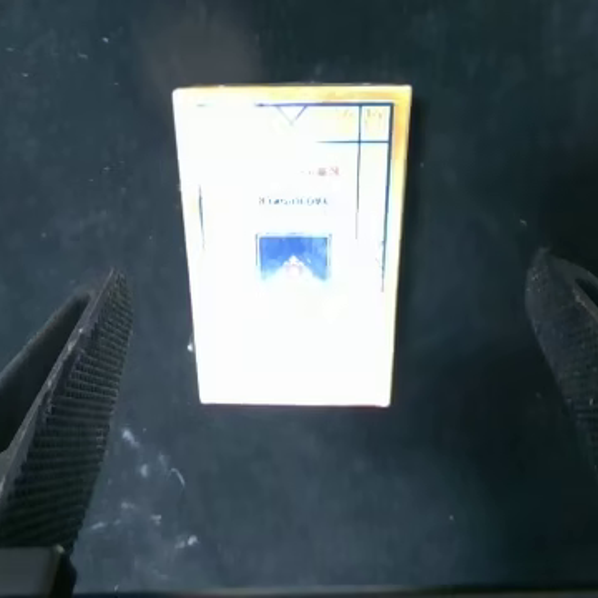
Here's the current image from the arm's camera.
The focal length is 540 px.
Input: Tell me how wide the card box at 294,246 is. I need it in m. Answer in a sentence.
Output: The card box at 294,246 has a width of 0.060 meters.
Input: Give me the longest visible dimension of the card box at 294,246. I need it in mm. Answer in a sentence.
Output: From one end to the other, the card box at 294,246 is roughly 95 millimeters.
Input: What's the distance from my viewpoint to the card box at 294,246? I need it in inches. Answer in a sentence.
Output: The depth of the card box at 294,246 is 6.0 inches.
